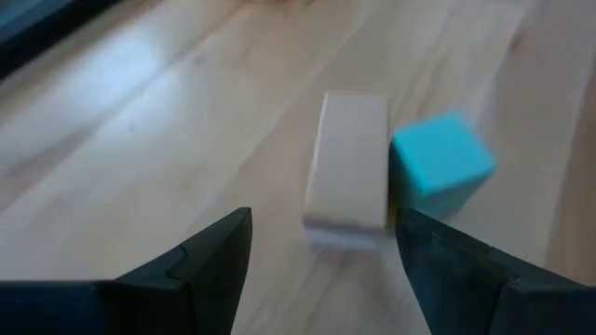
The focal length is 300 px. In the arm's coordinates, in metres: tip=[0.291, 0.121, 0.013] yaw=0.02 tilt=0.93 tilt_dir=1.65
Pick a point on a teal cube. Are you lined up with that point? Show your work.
Teal cube: pixel (440, 162)
Going straight down, the gripper lands at: (327, 222)
Error right in the picture: about 0.043 m
Error up in the picture: about 0.021 m
Picture right, in the arm's axes = (cos(yaw), sin(yaw)) = (cos(0.02), sin(0.02)) = (1.000, 0.020)
Picture up, in the arm's axes = (-sin(yaw), cos(yaw)) = (-0.020, 1.000)
Move = error right * picture right + error up * picture up = 0.043 * (1.000, 0.020) + 0.021 * (-0.020, 1.000) = (0.043, 0.022) m
New position = tip + move = (0.291, 0.121) + (0.043, 0.022) = (0.334, 0.143) m
Distance to move = sqrt(0.043^2 + 0.022^2) = 0.048 m
Lined up (within 0.02 m)? 0.048 >= 0.02, so no
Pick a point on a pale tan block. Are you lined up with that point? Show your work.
Pale tan block: pixel (349, 167)
Going straight down, the gripper lands at: (327, 222)
Error right in the picture: about 0.009 m
Error up in the picture: about 0.020 m
Picture right, in the arm's axes = (cos(yaw), sin(yaw)) = (cos(0.02), sin(0.02)) = (1.000, 0.020)
Picture up, in the arm's axes = (-sin(yaw), cos(yaw)) = (-0.020, 1.000)
Move = error right * picture right + error up * picture up = 0.009 * (1.000, 0.020) + 0.020 * (-0.020, 1.000) = (0.009, 0.020) m
New position = tip + move = (0.291, 0.121) + (0.009, 0.020) = (0.300, 0.141) m
Distance to move = sqrt(0.009^2 + 0.020^2) = 0.022 m
Lined up (within 0.02 m)? 0.022 >= 0.02, so no
